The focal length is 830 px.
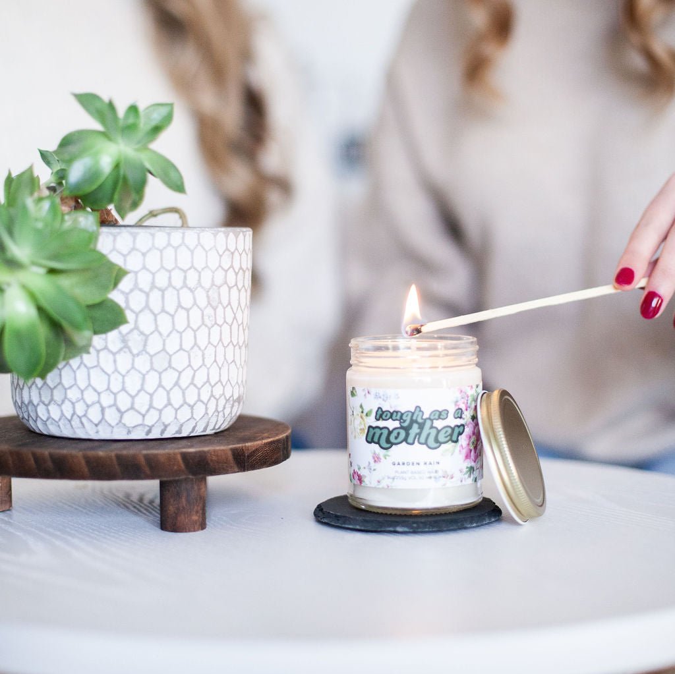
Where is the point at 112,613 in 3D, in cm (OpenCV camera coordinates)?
(-11, 13, 40)

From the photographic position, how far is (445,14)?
139cm

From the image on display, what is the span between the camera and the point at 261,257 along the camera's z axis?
147 centimetres

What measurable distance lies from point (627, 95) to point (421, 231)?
0.39 meters

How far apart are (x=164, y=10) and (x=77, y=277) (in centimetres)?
100

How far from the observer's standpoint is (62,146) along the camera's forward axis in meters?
0.53

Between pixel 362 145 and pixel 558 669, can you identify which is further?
pixel 362 145

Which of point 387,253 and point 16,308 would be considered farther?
point 387,253

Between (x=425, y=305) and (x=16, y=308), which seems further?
(x=425, y=305)

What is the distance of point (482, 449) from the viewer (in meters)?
0.58

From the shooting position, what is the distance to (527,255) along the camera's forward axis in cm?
129

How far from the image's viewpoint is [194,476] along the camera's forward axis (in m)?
0.54

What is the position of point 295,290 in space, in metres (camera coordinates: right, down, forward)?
(-0.08, -0.08, 1.50)

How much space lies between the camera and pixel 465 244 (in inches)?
54.8

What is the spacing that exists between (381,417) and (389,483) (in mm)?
45

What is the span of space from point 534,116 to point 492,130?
0.23 ft

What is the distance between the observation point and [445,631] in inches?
14.6

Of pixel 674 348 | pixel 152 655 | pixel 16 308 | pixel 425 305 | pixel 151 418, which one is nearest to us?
pixel 152 655

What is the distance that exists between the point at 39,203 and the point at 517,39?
3.32ft

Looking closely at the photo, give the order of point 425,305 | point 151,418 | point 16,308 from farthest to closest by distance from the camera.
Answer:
1. point 425,305
2. point 151,418
3. point 16,308

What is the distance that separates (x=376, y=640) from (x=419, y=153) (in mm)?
1135

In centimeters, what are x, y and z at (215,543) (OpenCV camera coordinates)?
(-8, 13, 53)

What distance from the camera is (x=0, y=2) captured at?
41.9 inches
